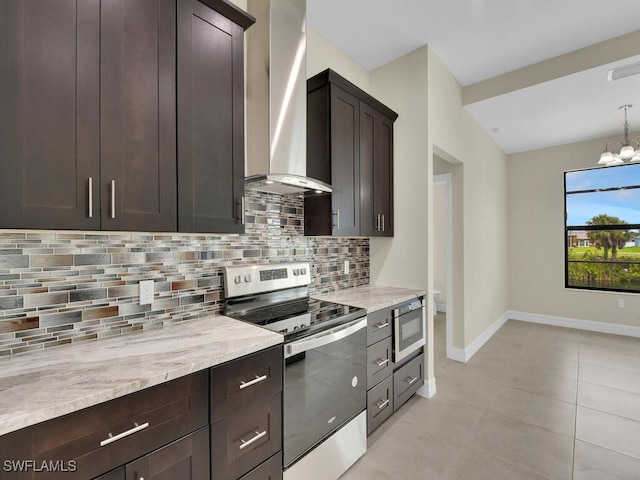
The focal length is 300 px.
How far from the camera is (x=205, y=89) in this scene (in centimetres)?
149

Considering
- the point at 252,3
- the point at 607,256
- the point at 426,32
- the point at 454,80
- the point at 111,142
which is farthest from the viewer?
the point at 607,256

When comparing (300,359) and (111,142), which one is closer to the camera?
(111,142)

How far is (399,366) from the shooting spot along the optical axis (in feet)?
7.89

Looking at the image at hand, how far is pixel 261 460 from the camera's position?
1377 millimetres

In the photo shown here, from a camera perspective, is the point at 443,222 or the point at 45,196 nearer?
the point at 45,196

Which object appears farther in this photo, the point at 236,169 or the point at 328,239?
the point at 328,239

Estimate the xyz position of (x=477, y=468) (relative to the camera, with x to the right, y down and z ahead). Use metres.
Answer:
(0.98, 1.43, 1.88)

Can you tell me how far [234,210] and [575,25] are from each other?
3.12 m

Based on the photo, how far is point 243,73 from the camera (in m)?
1.67

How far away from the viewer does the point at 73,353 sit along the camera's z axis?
1.24 meters

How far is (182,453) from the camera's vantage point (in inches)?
44.0

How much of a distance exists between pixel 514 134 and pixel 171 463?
17.5 feet

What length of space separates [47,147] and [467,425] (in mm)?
2996

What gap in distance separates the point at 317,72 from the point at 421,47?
104cm

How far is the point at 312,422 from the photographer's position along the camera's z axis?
1.63 m

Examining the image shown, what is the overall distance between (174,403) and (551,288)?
586 centimetres

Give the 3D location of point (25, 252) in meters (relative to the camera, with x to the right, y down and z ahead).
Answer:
(-1.21, 0.05, 1.24)

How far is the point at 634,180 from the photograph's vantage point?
4426 millimetres

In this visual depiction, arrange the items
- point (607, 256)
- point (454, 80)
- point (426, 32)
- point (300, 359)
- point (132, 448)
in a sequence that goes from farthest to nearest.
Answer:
point (607, 256)
point (454, 80)
point (426, 32)
point (300, 359)
point (132, 448)

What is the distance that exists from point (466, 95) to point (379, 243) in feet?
6.83

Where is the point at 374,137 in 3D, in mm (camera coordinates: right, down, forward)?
(490, -922, 2707)

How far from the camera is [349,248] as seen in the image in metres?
2.94
